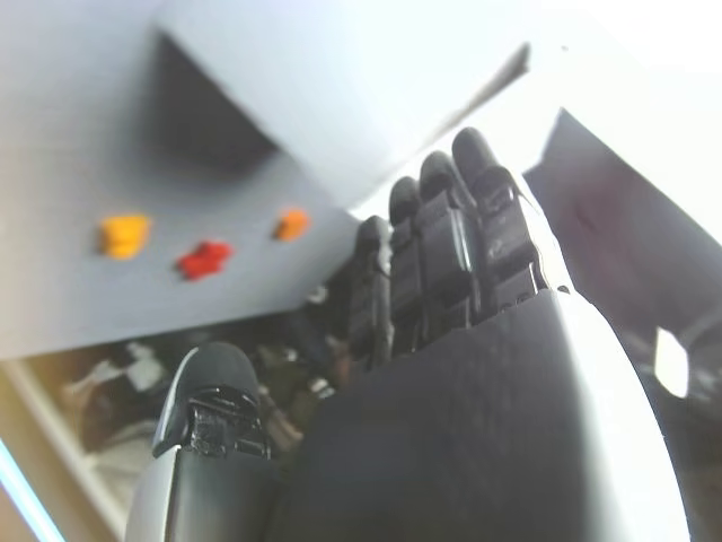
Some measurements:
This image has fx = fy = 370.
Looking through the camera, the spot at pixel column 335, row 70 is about 19.1 centimetres away.
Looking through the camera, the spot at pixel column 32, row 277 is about 29.5 centimetres away.
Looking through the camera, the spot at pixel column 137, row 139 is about 26.9 centimetres away.
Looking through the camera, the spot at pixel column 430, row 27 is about 18.1 centimetres away.
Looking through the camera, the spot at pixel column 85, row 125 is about 23.5 centimetres away.
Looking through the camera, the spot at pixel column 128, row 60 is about 22.3 centimetres away.
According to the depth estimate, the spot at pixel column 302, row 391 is 236.6 centimetres from the camera.
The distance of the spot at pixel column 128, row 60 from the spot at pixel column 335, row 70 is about 13.9 centimetres.
